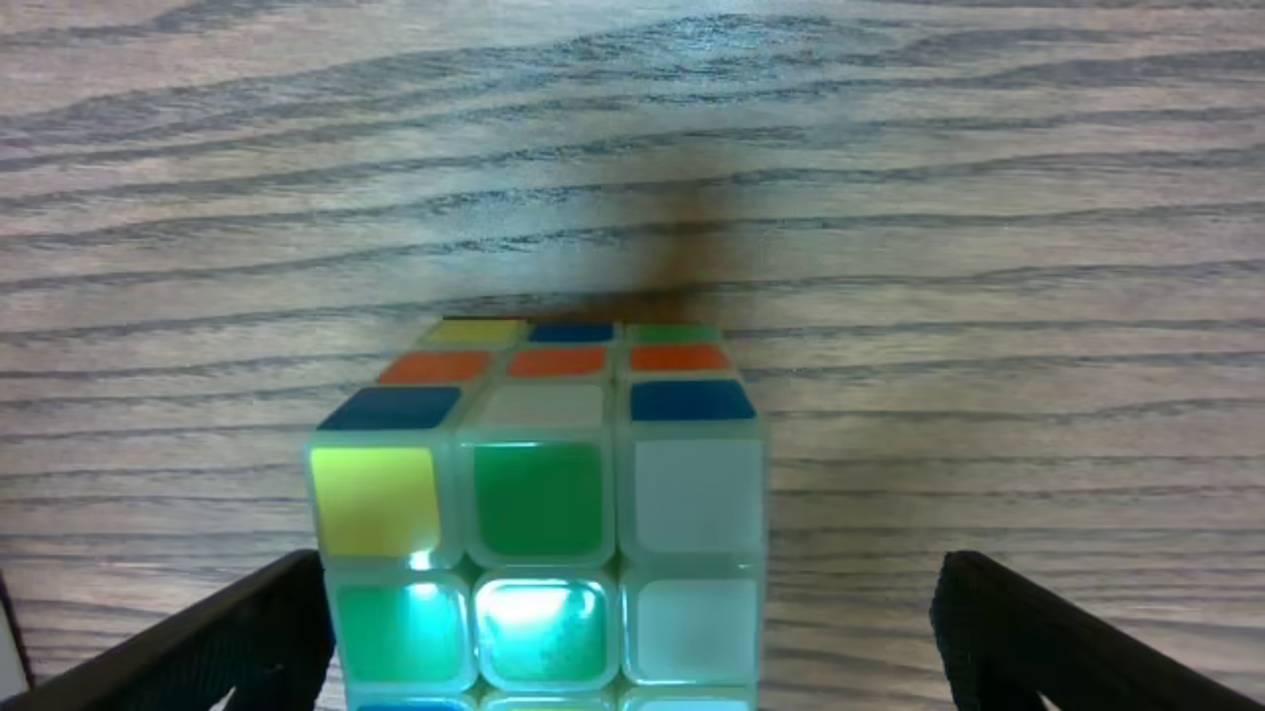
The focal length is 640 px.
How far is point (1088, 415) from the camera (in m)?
0.14
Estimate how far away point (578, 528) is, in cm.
7.9
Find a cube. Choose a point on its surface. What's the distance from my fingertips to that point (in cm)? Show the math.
Where the fingertips would meet: at (625, 588), depth ~ 9.5 cm
Cube: at (546, 611), depth ~ 8.2 cm
Ahead = object depth - fingertip depth = 8.2 - 9.5 = -1.3 cm
Right of the fingertips ~ -1.0 cm
Down from the fingertips ~ -0.2 cm
Total distance = sqrt(ahead**2 + right**2 + down**2) = sqrt((-1.3)**2 + (-1.0)**2 + (-0.2)**2) = 1.7 cm
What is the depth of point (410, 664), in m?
0.09
